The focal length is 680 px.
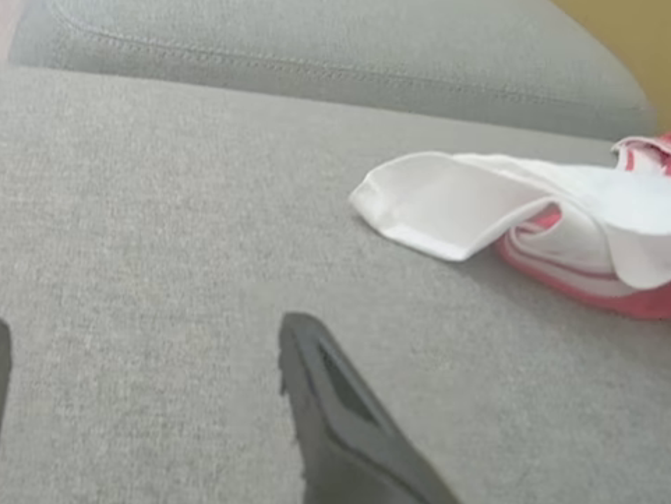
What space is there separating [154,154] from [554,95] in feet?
1.400

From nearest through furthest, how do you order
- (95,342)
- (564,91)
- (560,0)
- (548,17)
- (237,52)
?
(95,342), (237,52), (564,91), (548,17), (560,0)

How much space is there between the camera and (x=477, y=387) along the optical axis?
9.03 inches

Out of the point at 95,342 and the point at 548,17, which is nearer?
the point at 95,342

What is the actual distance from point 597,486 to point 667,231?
8.5 cm

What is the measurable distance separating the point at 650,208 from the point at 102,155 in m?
0.200

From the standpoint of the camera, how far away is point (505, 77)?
61.1cm

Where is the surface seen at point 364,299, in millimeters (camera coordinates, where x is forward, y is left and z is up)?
(246, -9, -16)

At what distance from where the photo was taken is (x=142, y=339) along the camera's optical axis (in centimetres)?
20.0

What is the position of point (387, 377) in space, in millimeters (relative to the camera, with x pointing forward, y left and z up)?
(219, -15, -38)

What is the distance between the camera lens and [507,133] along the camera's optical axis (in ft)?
1.402

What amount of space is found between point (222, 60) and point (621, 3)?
473 mm

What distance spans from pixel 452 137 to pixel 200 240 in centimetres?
19.0

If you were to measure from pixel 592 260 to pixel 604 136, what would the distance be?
1.402 feet

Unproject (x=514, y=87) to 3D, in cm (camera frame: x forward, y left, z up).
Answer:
(61.1, -13.7, 13.2)

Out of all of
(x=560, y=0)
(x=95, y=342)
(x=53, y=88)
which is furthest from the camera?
(x=560, y=0)

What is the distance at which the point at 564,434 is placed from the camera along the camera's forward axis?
22.5cm

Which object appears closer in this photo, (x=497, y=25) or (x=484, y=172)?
(x=484, y=172)

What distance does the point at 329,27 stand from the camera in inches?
22.41

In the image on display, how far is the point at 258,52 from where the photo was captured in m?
0.533

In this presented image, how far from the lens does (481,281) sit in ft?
0.906

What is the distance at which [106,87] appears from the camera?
0.346 m

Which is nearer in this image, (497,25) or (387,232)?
(387,232)
